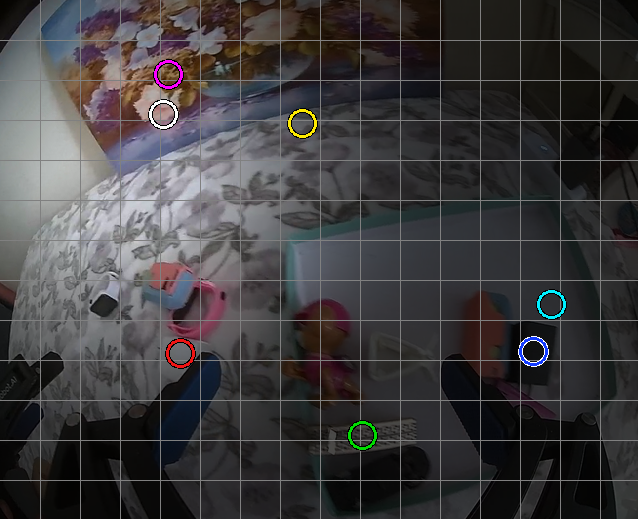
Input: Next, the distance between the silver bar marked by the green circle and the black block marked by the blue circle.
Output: 14.8 centimeters.
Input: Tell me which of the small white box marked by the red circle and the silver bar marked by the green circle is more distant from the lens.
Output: The small white box.
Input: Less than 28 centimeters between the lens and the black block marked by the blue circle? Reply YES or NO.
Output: YES.
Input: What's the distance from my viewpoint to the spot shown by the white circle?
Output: 32.6 centimeters.
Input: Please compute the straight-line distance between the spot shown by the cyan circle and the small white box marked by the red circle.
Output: 35.7 centimeters.
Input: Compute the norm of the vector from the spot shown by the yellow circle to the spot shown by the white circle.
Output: 22.8 centimeters.
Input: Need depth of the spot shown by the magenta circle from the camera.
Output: 27.5 centimeters.
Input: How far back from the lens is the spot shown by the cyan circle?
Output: 18.6 centimeters.
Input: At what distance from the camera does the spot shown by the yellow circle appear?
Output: 34.8 centimeters.
